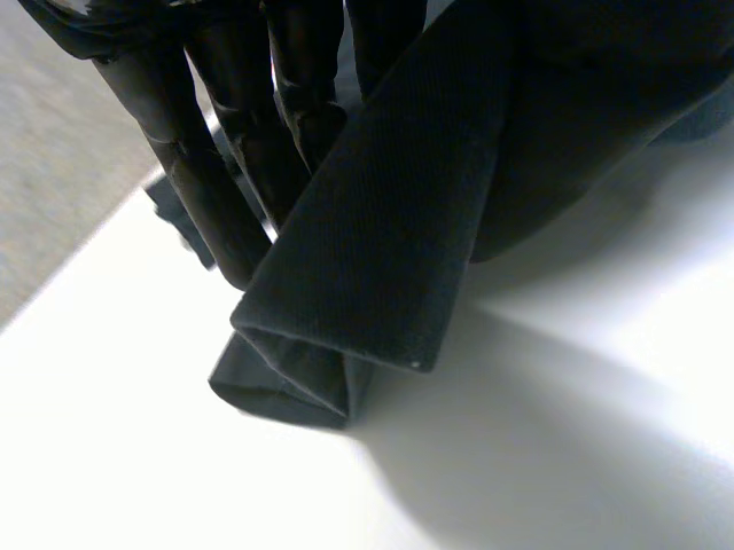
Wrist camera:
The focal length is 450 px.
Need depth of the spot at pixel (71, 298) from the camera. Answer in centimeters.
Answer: 50.6 cm
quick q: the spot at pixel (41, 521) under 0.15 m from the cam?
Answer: no
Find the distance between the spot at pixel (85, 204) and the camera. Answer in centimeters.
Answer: 64.3 cm
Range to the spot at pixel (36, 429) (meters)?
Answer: 0.345 m
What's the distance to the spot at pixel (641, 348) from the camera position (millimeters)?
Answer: 179 mm
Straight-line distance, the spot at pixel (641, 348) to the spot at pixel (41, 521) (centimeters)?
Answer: 34.3 cm
